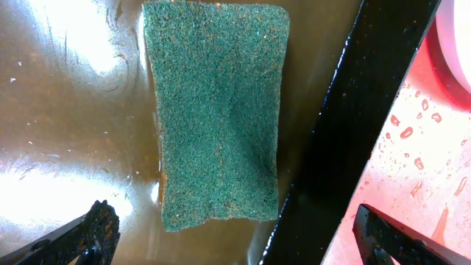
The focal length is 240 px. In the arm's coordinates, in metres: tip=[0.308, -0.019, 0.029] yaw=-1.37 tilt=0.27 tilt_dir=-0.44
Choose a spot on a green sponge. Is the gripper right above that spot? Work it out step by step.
Green sponge: pixel (217, 110)
Where the gripper would land: (222, 182)
Offset right in the picture: about -0.002 m
Offset up in the picture: about 0.038 m
Picture right, in the arm's axes = (cos(yaw), sin(yaw)) = (cos(-1.37), sin(-1.37)) = (0.199, -0.980)
Picture up, in the arm's axes = (-sin(yaw), cos(yaw)) = (0.980, 0.199)
Move = offset right * picture right + offset up * picture up = -0.002 * (0.199, -0.980) + 0.038 * (0.980, 0.199) = (0.037, 0.010) m
New position = tip + move = (0.308, -0.019) + (0.037, 0.010) = (0.345, -0.009) m
Distance to move = sqrt(0.037^2 + 0.010^2) = 0.038 m
Lined up (within 0.02 m)? 0.038 >= 0.02, so no
